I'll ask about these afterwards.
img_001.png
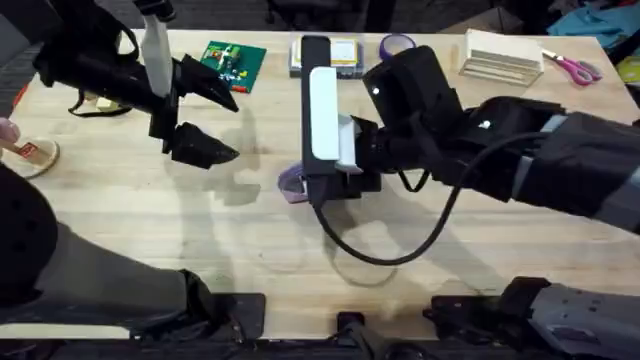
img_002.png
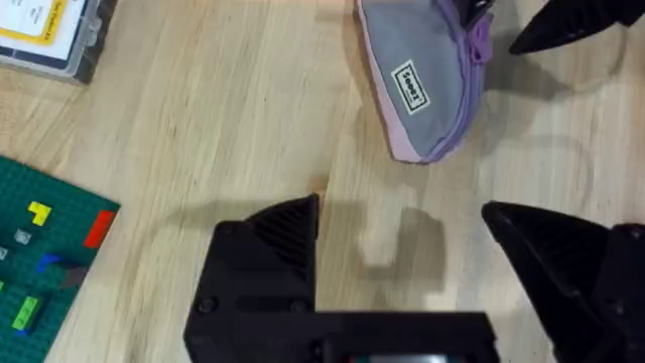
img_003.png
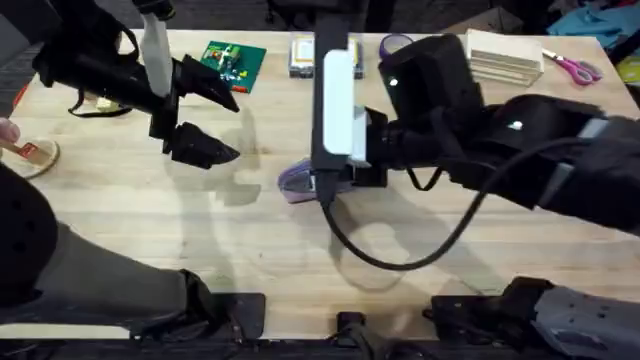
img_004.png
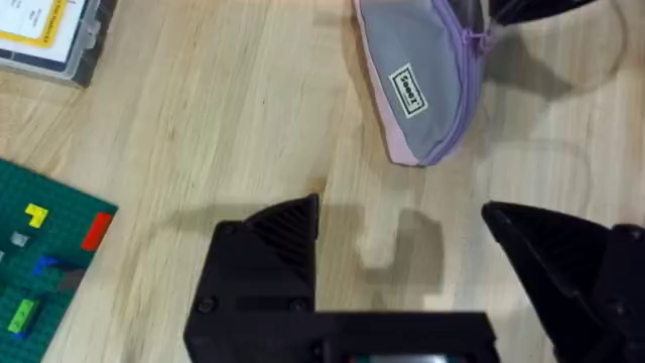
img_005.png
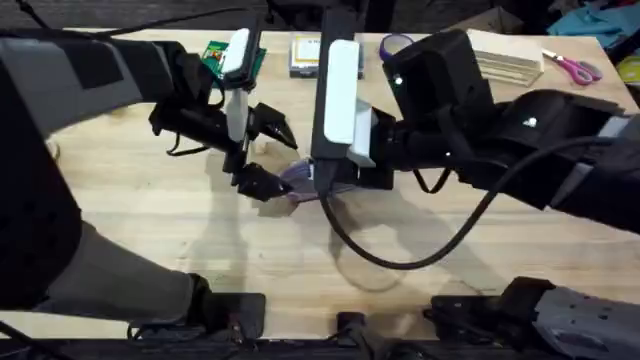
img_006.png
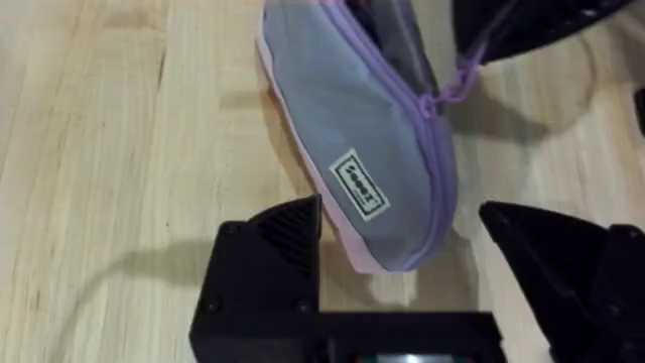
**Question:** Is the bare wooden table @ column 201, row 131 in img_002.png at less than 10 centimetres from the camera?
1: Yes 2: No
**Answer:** 2

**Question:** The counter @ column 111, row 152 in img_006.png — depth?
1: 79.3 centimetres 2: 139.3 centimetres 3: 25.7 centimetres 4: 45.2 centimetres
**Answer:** 3

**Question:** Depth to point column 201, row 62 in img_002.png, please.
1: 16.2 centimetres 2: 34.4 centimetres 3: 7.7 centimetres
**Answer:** 2

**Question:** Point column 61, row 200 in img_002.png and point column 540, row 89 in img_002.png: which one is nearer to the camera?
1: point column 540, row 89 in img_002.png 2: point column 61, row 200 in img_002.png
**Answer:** 2

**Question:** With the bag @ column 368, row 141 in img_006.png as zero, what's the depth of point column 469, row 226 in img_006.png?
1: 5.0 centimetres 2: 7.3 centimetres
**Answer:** 2

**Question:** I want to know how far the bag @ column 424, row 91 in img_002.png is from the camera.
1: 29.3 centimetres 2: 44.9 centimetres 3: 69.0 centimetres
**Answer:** 1

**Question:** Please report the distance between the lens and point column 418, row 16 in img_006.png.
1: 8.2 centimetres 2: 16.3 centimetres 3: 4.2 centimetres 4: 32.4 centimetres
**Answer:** 4

